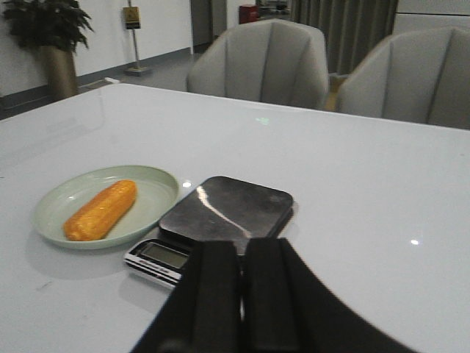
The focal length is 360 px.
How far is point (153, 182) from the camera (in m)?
0.582
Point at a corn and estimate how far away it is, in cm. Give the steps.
Position in the image: (92, 222)
Opposite edges: (92, 200), (114, 224)
Apparent span = sqrt((114 - 92)^2 + (224 - 200)^2) = 33 px
Actual span: about 4.3 cm
Depth = focal length * actual span / apparent span = 360 * 4.3 / 33 = 46.9 cm
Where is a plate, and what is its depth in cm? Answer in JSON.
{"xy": [157, 187], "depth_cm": 57.2}
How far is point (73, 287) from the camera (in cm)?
40.8
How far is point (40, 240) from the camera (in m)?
0.481
